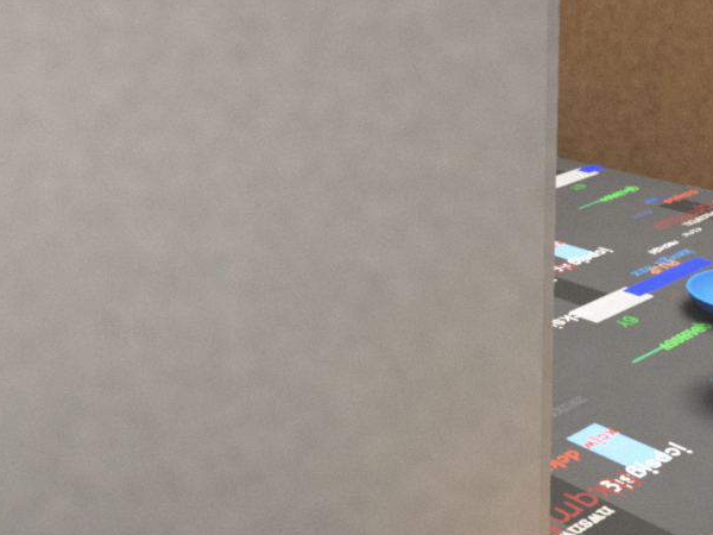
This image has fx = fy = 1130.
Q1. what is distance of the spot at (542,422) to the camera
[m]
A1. 0.517 m.

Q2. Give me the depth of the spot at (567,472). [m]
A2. 0.749 m.

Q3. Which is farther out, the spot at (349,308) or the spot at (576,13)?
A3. The spot at (576,13).

